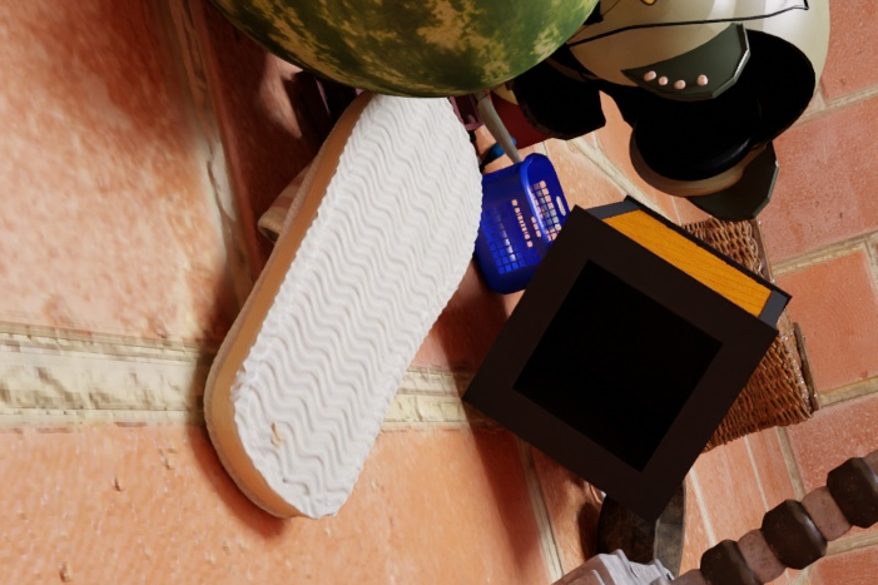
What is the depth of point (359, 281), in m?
0.507
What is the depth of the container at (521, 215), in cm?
85.8
